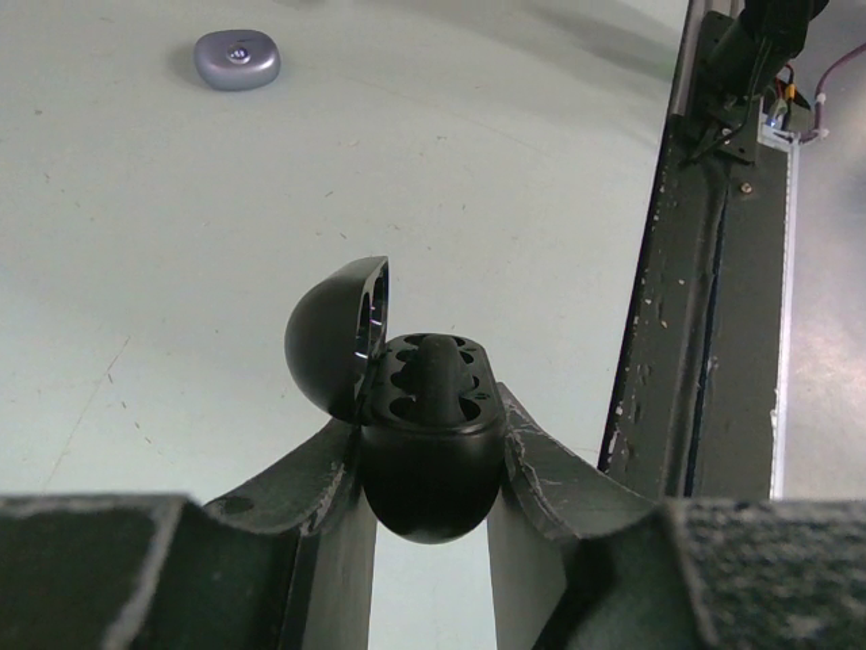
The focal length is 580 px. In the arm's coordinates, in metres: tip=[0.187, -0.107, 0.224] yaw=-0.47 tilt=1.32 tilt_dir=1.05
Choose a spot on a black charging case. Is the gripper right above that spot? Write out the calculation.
Black charging case: at (430, 461)
Where the gripper would land: (437, 400)
Offset right in the picture ≈ -0.010 m
Offset up in the picture ≈ -0.026 m
Picture right, in the arm's axes = (cos(yaw), sin(yaw)) = (cos(-0.47), sin(-0.47)) = (0.892, -0.453)
Picture up, in the arm's axes = (-sin(yaw), cos(yaw)) = (0.453, 0.892)
Move = offset right * picture right + offset up * picture up = -0.010 * (0.892, -0.453) + (-0.026) * (0.453, 0.892) = (-0.021, -0.019) m
Target = tip + move = (0.187, -0.107) + (-0.021, -0.019) = (0.166, -0.126) m
Distance to move = sqrt((-0.021)^2 + (-0.019)^2) = 0.028 m
Lined up (within 0.02 m)? 0.028 >= 0.02, so no
